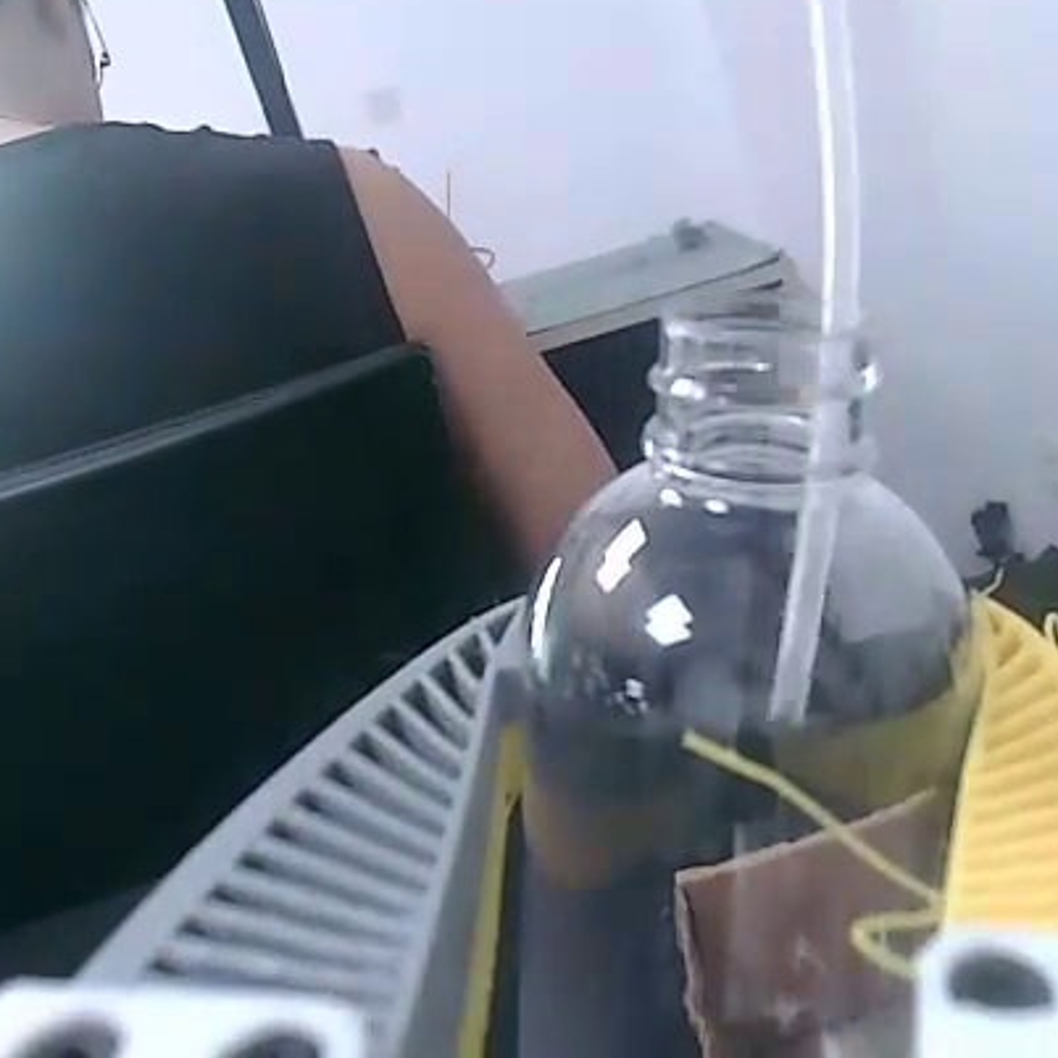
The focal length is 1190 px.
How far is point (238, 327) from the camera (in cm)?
54.0
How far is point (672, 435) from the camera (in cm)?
10.9
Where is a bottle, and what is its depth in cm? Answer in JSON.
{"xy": [659, 598], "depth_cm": 10.4}
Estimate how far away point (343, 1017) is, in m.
0.071
